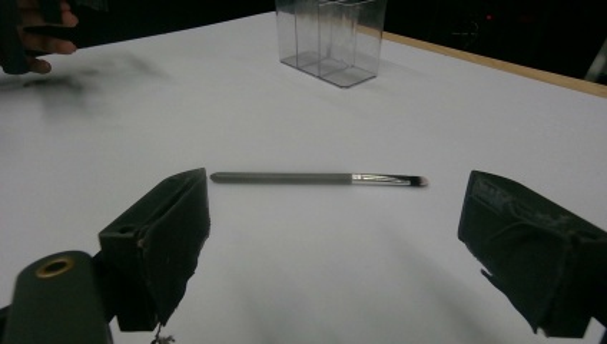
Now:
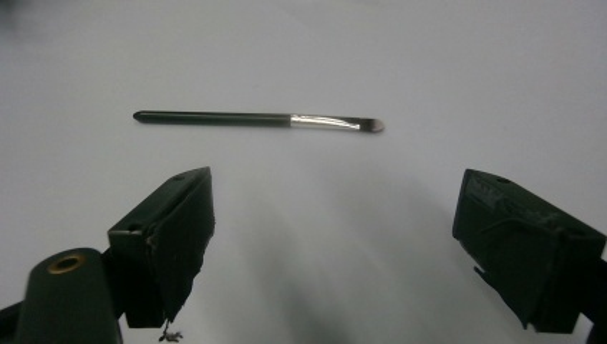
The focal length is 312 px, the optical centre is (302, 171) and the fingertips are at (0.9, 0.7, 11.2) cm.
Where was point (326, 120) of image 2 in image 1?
[381, 178]
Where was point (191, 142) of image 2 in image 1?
[264, 198]
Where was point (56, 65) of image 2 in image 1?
[126, 134]
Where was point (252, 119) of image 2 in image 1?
[317, 178]
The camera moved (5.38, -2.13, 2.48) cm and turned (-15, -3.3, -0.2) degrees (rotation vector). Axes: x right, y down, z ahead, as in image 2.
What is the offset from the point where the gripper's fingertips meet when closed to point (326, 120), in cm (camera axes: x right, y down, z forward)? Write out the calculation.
Match in image 1: (381, 178)
Lens distortion: small
Corrected for the turn = (381, 178) rotated by (15, 3.3, 0.2) degrees = (403, 95)
Disparity in x = 403 − 326 = 77 px
Pixels from centre = 403 − 302 = 101 px
Depth = (focal length × move right − pixels from centre × move ahead) ÷ disparity = (312 × 5.38 − 101 × 2.48) ÷ 77 = (1678.56 − 250.48) ÷ 77 = 1428.08 ÷ 77 = 18.5 cm
Right of the camera = (x − centre x) × depth ÷ focal length = (326 − 302) × 18.5 ÷ 312 = 1.4 cm
Down from the camera = (y − centre y) × depth ÷ focal length = (120 − 171) × 18.5 ÷ 312 = -3.0 cm
Offset = (right, down, depth) − fingertips = (1.4, -3.0, 18.5) − (0.9, 0.7, 11.2) = (0.5, -3.7, 7.3) cm
If I closed now, would that point be between the fingertips? no
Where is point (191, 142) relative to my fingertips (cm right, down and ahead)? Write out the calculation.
Match in image 1: (264, 198)
Lens distortion: small
Corrected for the turn = (264, 198) rotated by (15, 3.3, 0.2) degrees = (282, 116)
Disparity in x = 282 − 191 = 91 px
Pixels from centre = 282 − 302 = -20 px
Depth = (focal length × move right − pixels from centre × move ahead) ÷ disparity = (312 × 5.38 − (-20) × 2.48) ÷ 91 = (1678.56 − (-49.6)) ÷ 91 = 1728.16 ÷ 91 = 19.0 cm
Right of the camera = (x − centre x) × depth ÷ focal length = (191 − 302) × 19.0 ÷ 312 = -6.8 cm
Down from the camera = (y − centre y) × depth ÷ focal length = (142 − 171) × 19.0 ÷ 312 = -1.8 cm
Offset = (right, down, depth) − fingertips = (-6.8, -1.8, 19.0) − (0.9, 0.7, 11.2) = (-7.7, -2.5, 7.8) cm
If I closed now, would that point be between the fingertips? no
